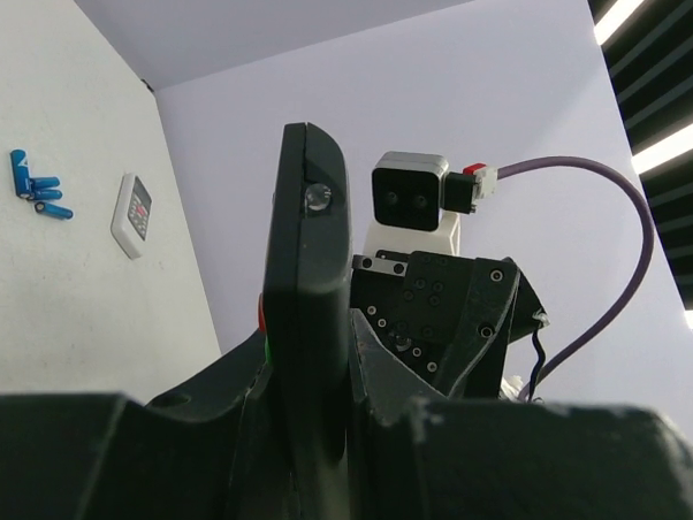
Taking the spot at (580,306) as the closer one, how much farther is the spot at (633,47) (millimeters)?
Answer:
985
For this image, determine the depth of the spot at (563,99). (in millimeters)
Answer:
927
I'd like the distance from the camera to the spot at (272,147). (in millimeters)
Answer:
909
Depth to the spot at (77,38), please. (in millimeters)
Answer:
598
